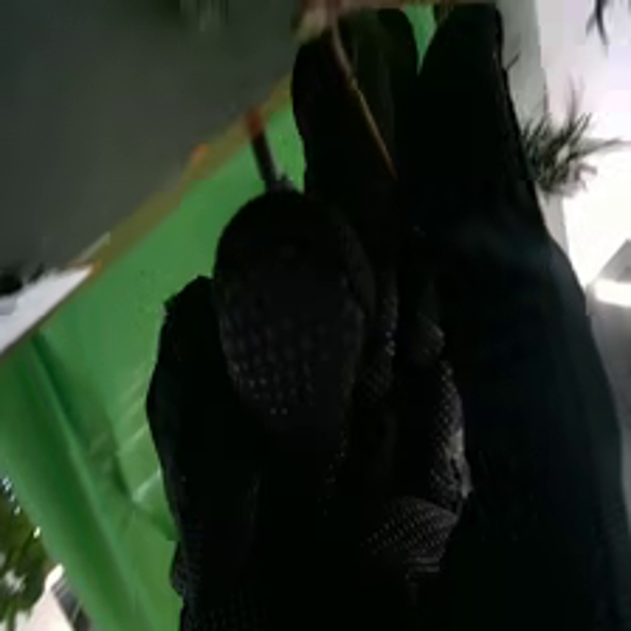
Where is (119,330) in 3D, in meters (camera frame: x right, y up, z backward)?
(-0.718, -0.036, -1.141)

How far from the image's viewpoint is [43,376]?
111.8 cm

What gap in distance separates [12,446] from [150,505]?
46.7 cm

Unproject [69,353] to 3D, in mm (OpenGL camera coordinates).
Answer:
(-880, -80, -1112)

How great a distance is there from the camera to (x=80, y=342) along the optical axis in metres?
1.114

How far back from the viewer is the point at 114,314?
113.1cm

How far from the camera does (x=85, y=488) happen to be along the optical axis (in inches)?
46.15

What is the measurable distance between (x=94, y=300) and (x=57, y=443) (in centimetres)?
33.4

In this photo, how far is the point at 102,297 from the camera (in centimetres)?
111.7

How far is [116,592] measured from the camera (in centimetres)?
121.2

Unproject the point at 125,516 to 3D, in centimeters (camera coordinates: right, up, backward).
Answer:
(-74.1, -44.0, -121.1)

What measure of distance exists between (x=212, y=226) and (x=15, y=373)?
2.416 ft

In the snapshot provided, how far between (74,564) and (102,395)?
0.377m

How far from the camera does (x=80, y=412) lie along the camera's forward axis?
114.1 centimetres

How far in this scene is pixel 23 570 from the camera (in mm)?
2250

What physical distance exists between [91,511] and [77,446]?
14.9cm

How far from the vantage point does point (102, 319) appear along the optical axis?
3.691ft

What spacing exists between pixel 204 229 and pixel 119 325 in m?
0.360
